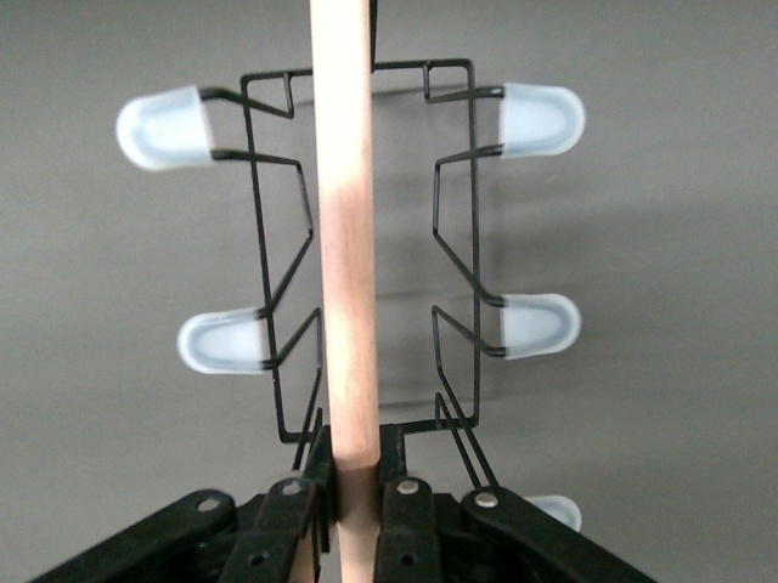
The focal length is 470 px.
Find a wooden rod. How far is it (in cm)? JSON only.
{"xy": [338, 21], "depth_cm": 10.4}
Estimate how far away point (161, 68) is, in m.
0.323
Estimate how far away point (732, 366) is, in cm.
34.4
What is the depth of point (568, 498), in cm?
38.5
